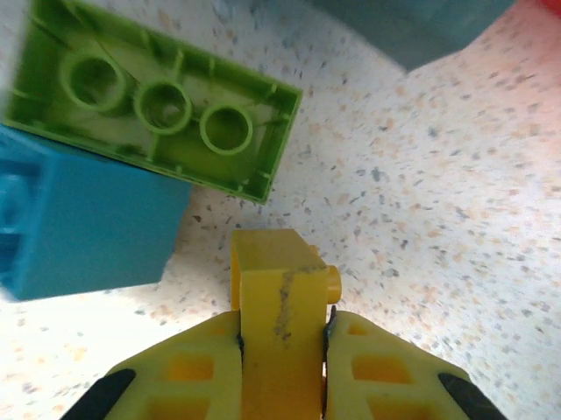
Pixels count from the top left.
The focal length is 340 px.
(1) Which of the point at <440, 80> and the point at <250, 285> is at the front, depth-wise?
Solution: point at <250, 285>
(2) Okay, the point at <496, 27> versus the yellow lego located at <280, 276>: which one's closer to the camera?
Solution: yellow lego located at <280, 276>
(3) Work out which of the point at <188, 280> and the point at <51, 100> is closer to the camera.
Solution: point at <51, 100>
(4) What's the depth of the point at <290, 261> in this frame? Measure in cm. Number only.
Solution: 8.2
(5) what depth is the point at <25, 108> at
Measure in cm. Number only.
Solution: 7.8
